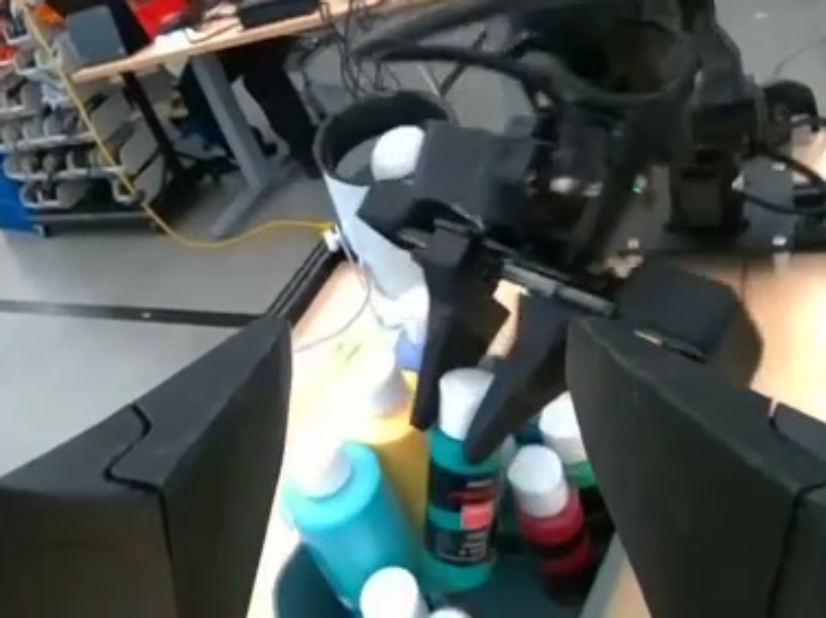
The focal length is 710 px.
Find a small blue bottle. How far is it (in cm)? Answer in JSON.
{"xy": [463, 485], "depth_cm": 32.8}
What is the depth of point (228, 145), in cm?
321.4
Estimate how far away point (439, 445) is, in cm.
32.7
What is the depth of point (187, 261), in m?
2.831
